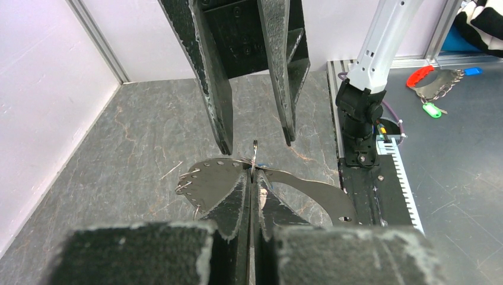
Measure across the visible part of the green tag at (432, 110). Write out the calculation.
Actual size ~ 4.5 cm
Opposite edges: (425, 104), (439, 116)
Apparent size = sqrt((439 - 425)**2 + (116 - 104)**2) = 18 px
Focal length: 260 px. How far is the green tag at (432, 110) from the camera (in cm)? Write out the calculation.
Depth = focal length * actual size / apparent size = 260 * 4.5 / 18 = 65.0 cm
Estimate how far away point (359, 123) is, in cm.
54.7
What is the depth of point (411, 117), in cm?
61.8
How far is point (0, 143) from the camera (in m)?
0.56
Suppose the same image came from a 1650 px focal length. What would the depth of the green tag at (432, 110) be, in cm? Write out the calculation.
Depth = focal length * actual size / apparent size = 1650 * 4.5 / 18 = 412.5 cm
